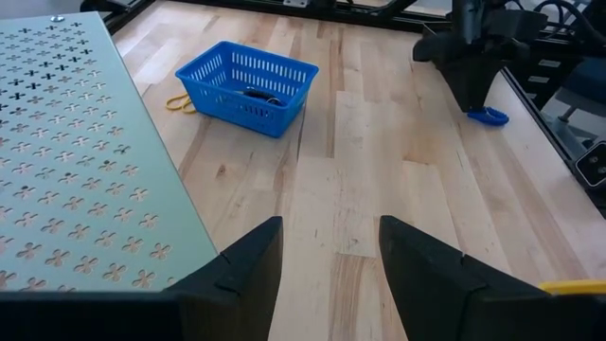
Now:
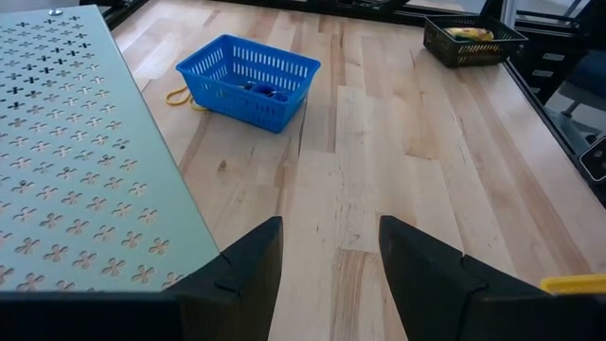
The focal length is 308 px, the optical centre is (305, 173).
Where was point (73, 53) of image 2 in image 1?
[74, 59]
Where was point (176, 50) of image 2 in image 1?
[176, 55]
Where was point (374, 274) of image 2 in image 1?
[372, 279]
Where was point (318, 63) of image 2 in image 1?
[317, 69]
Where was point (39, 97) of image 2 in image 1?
[41, 102]
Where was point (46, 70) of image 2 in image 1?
[48, 76]
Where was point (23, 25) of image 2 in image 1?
[25, 31]
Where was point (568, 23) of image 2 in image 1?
[564, 30]
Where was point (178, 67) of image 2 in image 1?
[177, 74]
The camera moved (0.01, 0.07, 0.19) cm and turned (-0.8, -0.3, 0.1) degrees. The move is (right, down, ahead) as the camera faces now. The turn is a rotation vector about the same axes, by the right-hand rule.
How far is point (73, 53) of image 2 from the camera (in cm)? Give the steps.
In image 1: (74, 59)
Lens distortion: small
With the camera's turn undone = (74, 59) rotated by (0.8, 0.3, -0.1) degrees = (75, 55)
Parallax in x = 75 − 73 = 2 px, too small to triangulate
Estimated depth ≈ 19.1 cm
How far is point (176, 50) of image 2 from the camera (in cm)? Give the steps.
In image 1: (176, 55)
Lens distortion: small
With the camera's turn undone = (176, 55) rotated by (0.8, 0.3, -0.1) degrees = (177, 51)
Parallax in x = 177 − 176 = 1 px, too small to triangulate
Estimated depth ≈ 50.1 cm
